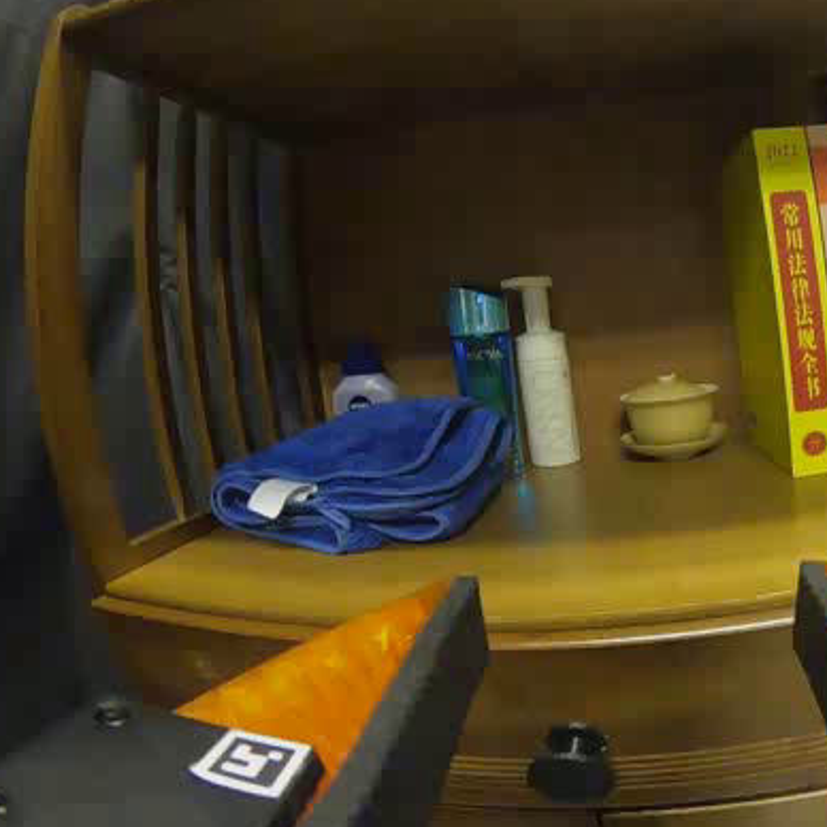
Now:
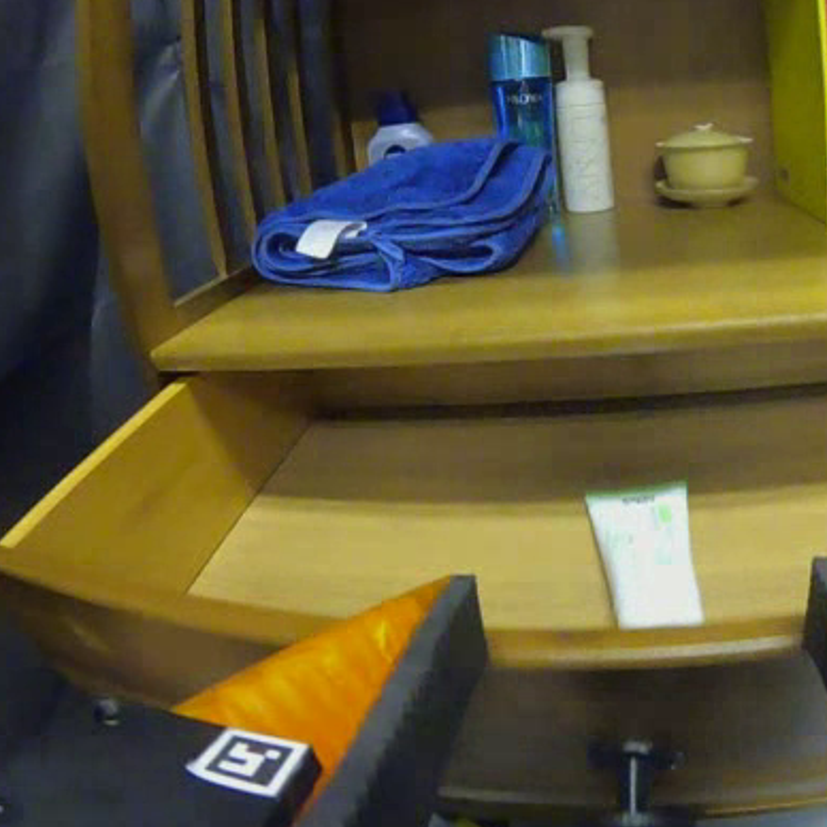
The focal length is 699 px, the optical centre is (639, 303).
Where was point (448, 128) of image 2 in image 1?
[412, 380]
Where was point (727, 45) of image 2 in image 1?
[689, 282]
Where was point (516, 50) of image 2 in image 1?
[475, 303]
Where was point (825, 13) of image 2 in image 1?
[778, 256]
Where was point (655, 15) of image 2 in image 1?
[616, 250]
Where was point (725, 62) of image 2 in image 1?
[688, 301]
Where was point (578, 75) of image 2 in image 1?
[538, 328]
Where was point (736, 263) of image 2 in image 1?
[693, 530]
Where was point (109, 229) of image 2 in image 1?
[61, 471]
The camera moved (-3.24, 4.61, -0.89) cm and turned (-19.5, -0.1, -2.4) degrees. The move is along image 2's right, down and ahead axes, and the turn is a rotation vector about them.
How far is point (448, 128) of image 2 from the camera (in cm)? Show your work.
Same point in image 1: (412, 380)
Lens distortion: too large to triangulate
Estimated depth ≈ 67.9 cm
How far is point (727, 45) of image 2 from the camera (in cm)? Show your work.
Same point in image 1: (689, 282)
Lens distortion: too large to triangulate
Estimated depth ≈ 65.1 cm
